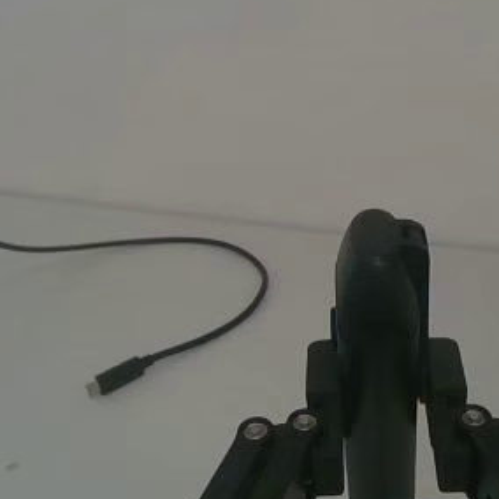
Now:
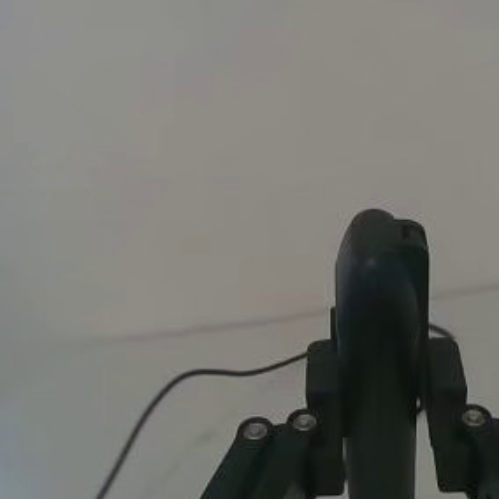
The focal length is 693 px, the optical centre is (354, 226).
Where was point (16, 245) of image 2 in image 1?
out of view
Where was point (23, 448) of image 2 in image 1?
out of view
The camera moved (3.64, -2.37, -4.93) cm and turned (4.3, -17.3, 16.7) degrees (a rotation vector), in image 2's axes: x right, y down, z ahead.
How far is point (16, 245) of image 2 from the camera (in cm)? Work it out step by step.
Same point in image 1: out of view, so can't triangulate
Depth by eye ≈ 88.9 cm
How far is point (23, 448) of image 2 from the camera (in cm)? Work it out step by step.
Same point in image 1: out of view, so can't triangulate
Depth by eye ≈ 63.3 cm
